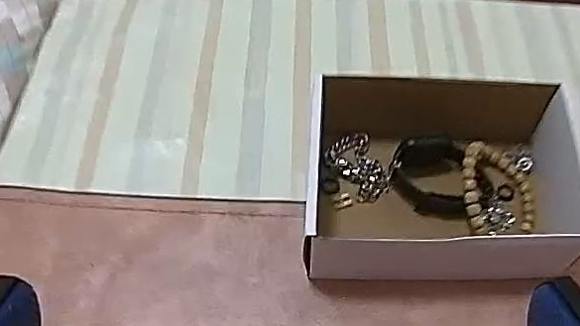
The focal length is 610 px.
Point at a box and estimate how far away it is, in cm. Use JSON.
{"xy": [344, 248], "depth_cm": 35.0}
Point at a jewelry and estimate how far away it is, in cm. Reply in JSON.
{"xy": [487, 217], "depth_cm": 41.3}
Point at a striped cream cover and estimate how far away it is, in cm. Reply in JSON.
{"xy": [152, 96], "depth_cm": 49.4}
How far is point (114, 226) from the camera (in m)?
0.42
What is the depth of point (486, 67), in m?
0.50
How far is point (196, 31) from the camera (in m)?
0.54
